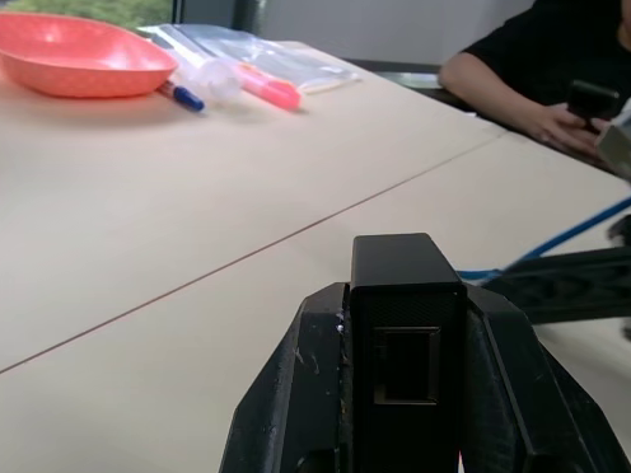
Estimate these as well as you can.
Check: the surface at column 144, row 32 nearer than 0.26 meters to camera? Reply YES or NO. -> NO
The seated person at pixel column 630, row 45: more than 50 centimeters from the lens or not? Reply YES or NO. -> YES
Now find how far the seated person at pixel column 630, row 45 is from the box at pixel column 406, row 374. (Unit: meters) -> approximately 1.031 meters
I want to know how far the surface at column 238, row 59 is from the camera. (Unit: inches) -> approximately 22.8 inches
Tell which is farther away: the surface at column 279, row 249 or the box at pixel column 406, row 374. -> the surface at column 279, row 249
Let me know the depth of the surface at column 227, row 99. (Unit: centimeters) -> approximately 49.1 centimeters
